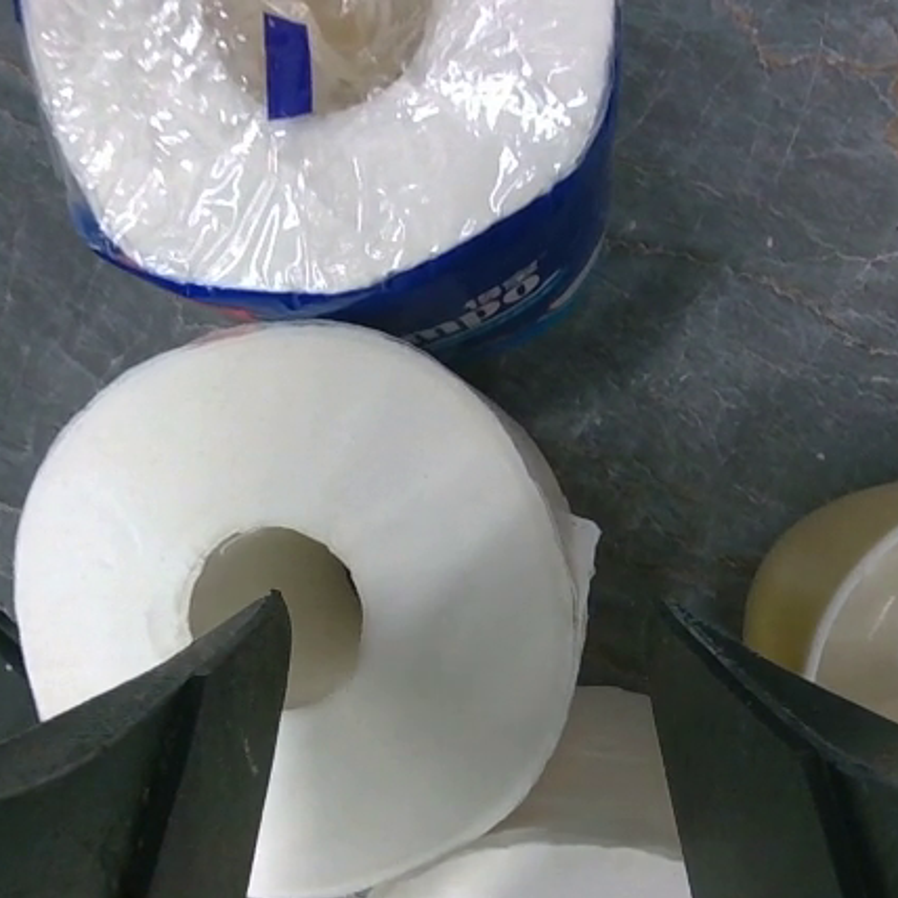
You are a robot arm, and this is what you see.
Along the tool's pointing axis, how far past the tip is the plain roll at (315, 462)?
The plain roll at (315, 462) is 2.3 cm ahead.
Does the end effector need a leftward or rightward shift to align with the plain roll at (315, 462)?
Left, no doubt.
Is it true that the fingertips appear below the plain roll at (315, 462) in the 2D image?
Yes.
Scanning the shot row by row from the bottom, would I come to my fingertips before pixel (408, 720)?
No.
